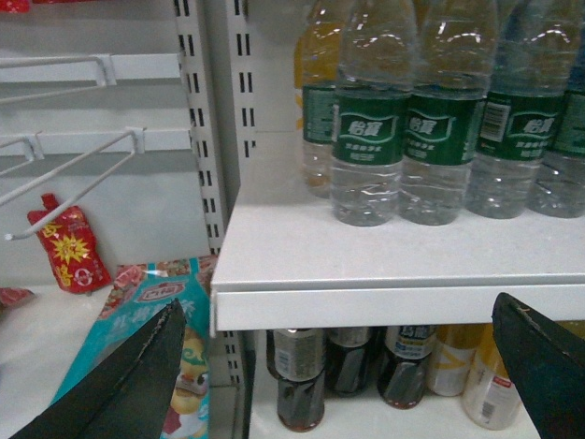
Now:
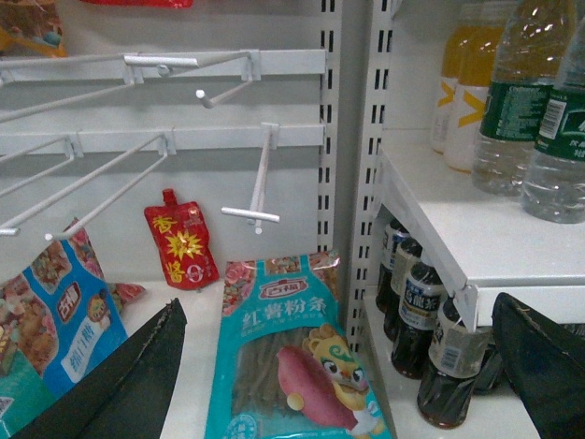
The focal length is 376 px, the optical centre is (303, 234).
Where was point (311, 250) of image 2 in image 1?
[203, 253]
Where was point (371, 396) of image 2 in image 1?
[206, 400]
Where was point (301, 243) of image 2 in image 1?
[192, 246]
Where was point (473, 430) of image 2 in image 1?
[326, 432]
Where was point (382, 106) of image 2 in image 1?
[251, 109]
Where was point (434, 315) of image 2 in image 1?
hidden
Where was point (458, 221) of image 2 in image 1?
[258, 224]
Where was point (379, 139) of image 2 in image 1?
[254, 142]
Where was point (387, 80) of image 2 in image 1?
[252, 84]
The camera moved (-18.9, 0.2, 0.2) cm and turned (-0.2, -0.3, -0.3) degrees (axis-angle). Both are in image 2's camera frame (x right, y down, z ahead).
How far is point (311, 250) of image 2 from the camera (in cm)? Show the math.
Same point in image 1: (203, 253)
Lens distortion: small
Without the rotation = (203, 253) rotated by (0.2, 0.3, 0.3) degrees = (205, 251)
Parallax in x = 205 − 311 = -106 px
Pixels from centre = 205 − 303 = -98 px
Depth = (focal length × move right − pixels from centre × move ahead) / parallax = (376 × (-18.9) − (-98) × 0.2) / (-106) = (-7106.4 − (-19.6)) / (-106) = -7086.8 / (-106) = 66.9 cm
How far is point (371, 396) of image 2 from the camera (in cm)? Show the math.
Same point in image 1: (206, 400)
Lens distortion: small
Without the rotation = (206, 400) rotated by (0.2, 0.3, 0.3) degrees = (207, 398)
Parallax in x = 207 − 371 = -164 px
Pixels from centre = 207 − 303 = -96 px
Depth = (focal length × move right − pixels from centre × move ahead) / parallax = (376 × (-18.9) − (-96) × 0.2) / (-164) = (-7106.4 − (-19.2)) / (-164) = -7087.2 / (-164) = 43.2 cm
